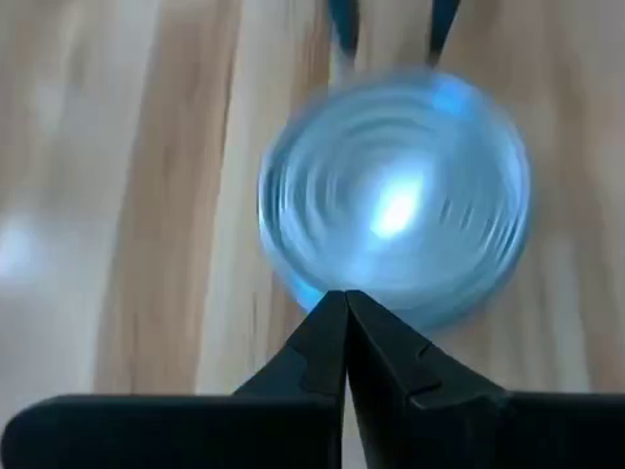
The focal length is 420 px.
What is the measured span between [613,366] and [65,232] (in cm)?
21.5

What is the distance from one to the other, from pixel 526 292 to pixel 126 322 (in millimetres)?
149

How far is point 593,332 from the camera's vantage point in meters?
0.139

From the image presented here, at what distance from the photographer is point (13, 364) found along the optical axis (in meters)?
0.166

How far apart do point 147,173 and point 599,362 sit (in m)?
0.186

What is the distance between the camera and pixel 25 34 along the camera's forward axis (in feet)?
0.746

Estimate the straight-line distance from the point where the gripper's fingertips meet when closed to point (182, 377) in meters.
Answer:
0.080

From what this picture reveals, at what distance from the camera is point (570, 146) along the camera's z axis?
160 millimetres

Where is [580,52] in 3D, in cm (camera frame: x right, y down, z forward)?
(10.9, -7.4, 17.2)

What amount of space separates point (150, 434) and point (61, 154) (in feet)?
0.656

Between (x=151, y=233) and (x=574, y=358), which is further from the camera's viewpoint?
(x=151, y=233)

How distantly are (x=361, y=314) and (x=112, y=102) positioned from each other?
0.175 m

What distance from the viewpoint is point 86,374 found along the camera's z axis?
160 mm

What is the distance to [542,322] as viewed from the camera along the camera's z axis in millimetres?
142

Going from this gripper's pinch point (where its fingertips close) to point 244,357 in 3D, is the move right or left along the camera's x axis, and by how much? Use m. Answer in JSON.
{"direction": "left", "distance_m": 0.034}

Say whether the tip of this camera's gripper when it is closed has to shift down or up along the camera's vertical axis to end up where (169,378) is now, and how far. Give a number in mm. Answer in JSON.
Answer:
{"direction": "down", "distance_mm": 33}

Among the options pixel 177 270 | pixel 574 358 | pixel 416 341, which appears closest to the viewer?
pixel 416 341

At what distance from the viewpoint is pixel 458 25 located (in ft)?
0.608

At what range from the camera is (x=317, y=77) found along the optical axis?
18.8cm

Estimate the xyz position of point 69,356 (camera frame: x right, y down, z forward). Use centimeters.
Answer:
(-9.6, 4.8, 16.4)

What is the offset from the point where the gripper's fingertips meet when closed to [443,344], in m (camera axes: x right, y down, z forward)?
(0.035, 0.018, 0.035)

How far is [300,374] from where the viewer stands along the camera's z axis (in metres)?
0.063

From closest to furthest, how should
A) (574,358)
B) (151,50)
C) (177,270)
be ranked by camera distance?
(574,358) → (177,270) → (151,50)

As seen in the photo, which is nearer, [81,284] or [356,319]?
[356,319]

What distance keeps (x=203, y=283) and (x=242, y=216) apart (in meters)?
0.031

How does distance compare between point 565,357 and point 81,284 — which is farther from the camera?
point 81,284

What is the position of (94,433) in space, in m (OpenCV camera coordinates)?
(-0.018, 0.017, 0.035)
